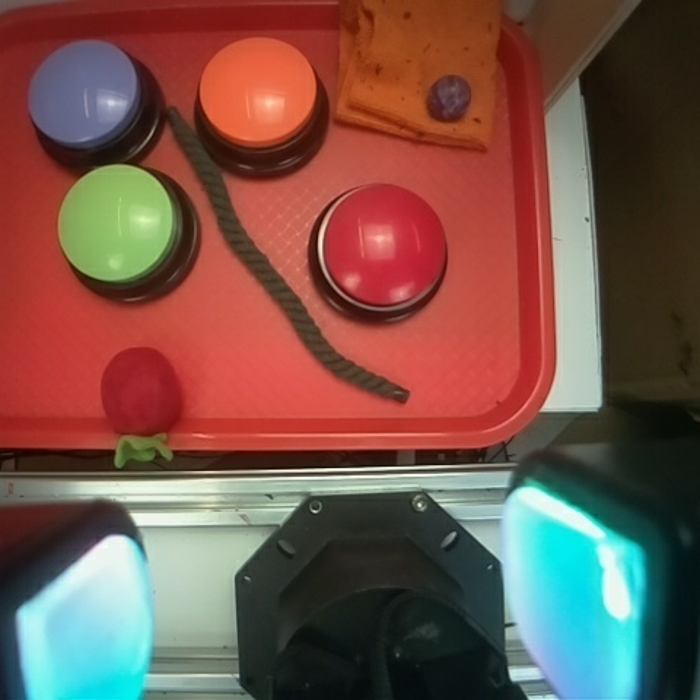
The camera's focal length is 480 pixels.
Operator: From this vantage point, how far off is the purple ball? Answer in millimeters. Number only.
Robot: 289
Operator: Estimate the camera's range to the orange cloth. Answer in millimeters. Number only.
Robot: 299
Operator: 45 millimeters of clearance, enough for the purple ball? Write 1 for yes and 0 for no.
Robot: 1
